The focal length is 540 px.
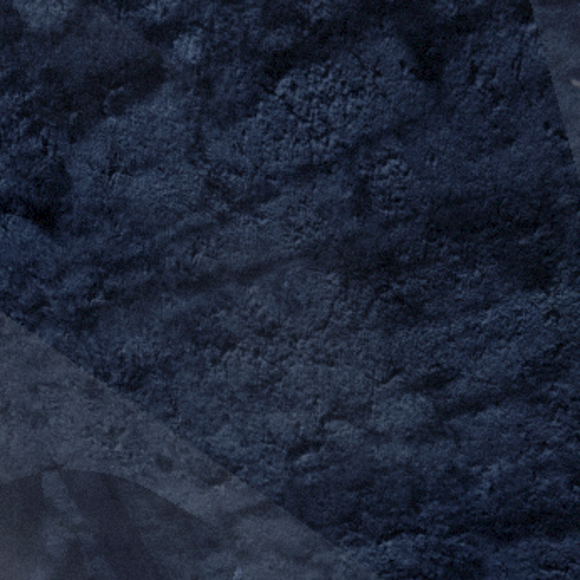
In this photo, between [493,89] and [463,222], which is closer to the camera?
[493,89]

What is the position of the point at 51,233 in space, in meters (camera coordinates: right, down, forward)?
(-0.65, -0.15, 1.42)

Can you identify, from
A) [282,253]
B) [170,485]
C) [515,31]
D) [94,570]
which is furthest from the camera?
[94,570]

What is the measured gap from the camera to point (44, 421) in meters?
1.62

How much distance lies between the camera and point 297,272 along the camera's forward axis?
134 centimetres

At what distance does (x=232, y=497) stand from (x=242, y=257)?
748mm

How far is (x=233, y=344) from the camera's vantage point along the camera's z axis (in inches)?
56.3

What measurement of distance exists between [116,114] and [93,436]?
3.14ft

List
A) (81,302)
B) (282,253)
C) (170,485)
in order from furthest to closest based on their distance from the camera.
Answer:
(170,485) > (81,302) > (282,253)

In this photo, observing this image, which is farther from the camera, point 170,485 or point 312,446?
point 170,485

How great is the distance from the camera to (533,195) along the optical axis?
1205mm

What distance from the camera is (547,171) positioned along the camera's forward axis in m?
1.19

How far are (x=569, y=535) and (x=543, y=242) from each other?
31.3 inches

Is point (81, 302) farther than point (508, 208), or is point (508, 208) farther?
point (81, 302)

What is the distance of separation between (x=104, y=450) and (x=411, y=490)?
3.02 feet

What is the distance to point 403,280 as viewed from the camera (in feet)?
4.28

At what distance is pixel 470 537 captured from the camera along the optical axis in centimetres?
149

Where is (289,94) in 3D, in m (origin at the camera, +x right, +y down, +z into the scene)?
(-0.01, -0.43, 1.22)

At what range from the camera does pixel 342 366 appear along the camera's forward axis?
1399mm

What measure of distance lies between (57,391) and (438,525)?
1172mm

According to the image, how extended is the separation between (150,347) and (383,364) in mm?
637

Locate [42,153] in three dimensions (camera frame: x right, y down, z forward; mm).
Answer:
(-644, -352, 1353)

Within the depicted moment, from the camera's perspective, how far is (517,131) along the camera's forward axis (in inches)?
46.2
